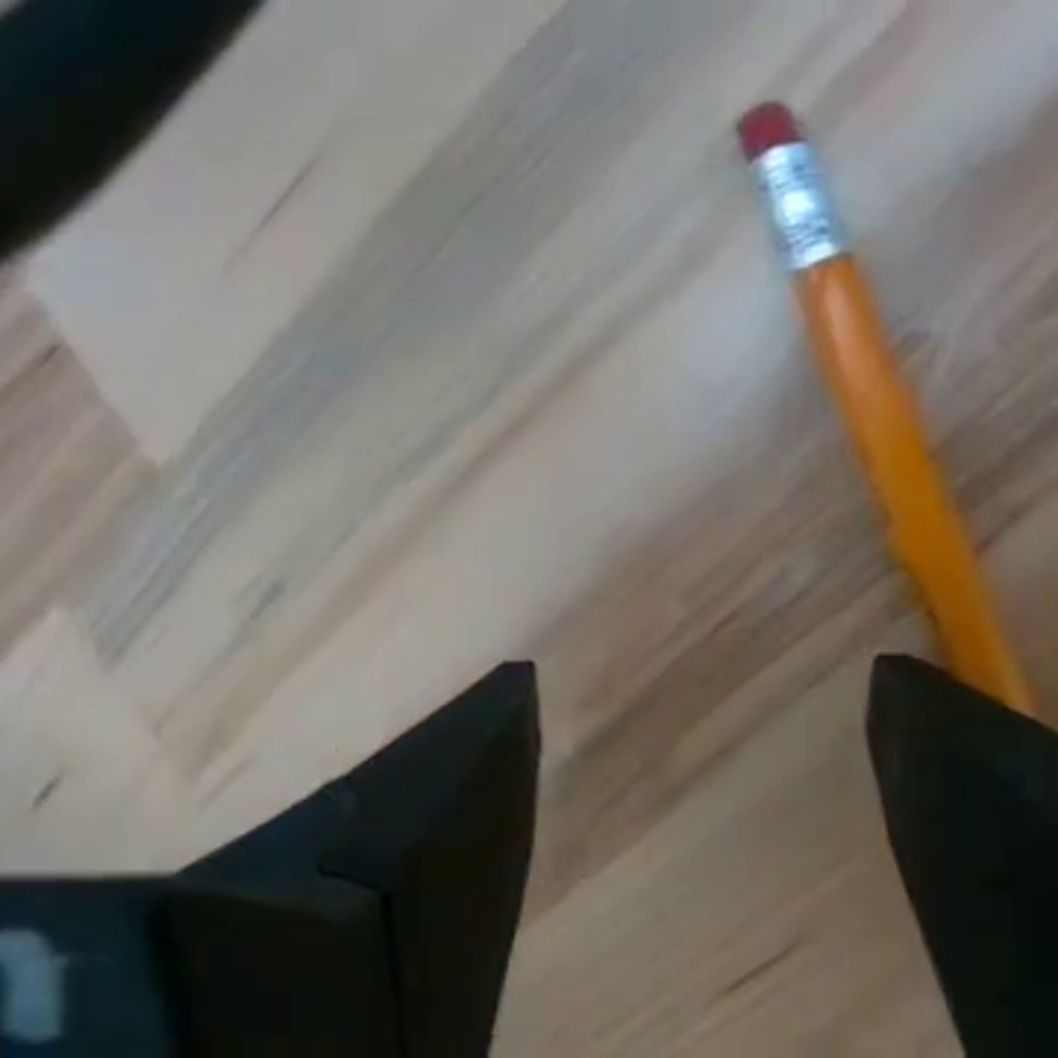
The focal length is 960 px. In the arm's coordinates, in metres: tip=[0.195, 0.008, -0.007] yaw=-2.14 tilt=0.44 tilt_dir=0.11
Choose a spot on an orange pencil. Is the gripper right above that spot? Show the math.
Orange pencil: pixel (930, 542)
Where the gripper would land: (730, 691)
Offset right in the picture ~ 0.024 m
Offset up in the picture ~ 0.019 m
Picture right, in the arm's axes = (cos(yaw), sin(yaw)) = (cos(-2.14), sin(-2.14)) = (-0.539, -0.842)
Picture up, in the arm's axes = (-sin(yaw), cos(yaw)) = (0.842, -0.539)
Move = offset right * picture right + offset up * picture up = 0.024 * (-0.539, -0.842) + 0.019 * (0.842, -0.539) = (0.003, -0.030) m
Target = tip + move = (0.195, 0.008) + (0.003, -0.030) = (0.198, -0.022) m
Length of the move = sqrt(0.003**2 + (-0.030)**2) = 0.030 m
Lined up (within 0.02 m)? 0.030 >= 0.02, so no
